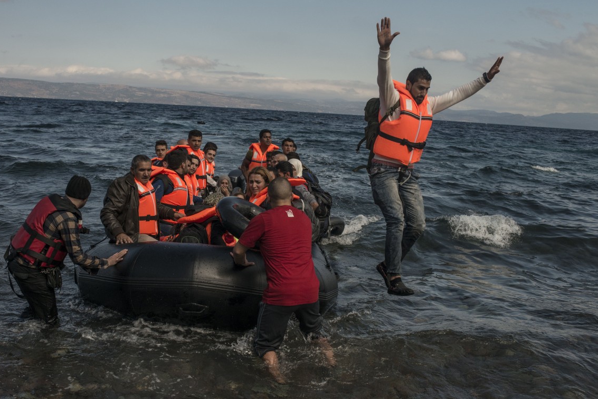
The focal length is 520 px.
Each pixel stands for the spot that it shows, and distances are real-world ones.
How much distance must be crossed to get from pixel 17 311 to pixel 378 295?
454 cm

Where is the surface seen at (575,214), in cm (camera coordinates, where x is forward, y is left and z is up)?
(1453, -762, -42)

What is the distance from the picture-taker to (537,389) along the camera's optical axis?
4726 mm

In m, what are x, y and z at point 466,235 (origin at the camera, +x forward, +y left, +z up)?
(11.32, -3.60, -0.78)

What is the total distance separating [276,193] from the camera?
4530 millimetres

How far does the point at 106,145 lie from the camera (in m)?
25.4

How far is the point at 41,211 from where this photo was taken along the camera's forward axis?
489 centimetres

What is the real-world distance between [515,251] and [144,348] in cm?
789

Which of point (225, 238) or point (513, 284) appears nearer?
point (225, 238)

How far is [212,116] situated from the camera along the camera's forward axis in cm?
7082

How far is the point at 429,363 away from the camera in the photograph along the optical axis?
204 inches

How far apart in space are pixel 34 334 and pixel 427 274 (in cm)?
582

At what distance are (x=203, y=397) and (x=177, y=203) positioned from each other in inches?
137

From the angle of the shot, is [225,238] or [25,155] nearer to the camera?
[225,238]

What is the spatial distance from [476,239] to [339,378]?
7193 mm

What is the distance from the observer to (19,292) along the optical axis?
21.6ft

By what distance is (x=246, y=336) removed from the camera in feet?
17.9

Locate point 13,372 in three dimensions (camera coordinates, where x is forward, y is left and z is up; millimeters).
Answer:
(4513, 2465, -1492)

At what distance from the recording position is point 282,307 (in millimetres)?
4568

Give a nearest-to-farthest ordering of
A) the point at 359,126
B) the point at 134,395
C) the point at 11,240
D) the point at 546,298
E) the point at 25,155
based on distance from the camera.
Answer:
the point at 134,395, the point at 11,240, the point at 546,298, the point at 25,155, the point at 359,126

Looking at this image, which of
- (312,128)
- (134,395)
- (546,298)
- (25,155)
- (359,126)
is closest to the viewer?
(134,395)

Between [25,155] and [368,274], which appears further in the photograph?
[25,155]

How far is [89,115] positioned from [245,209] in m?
51.0
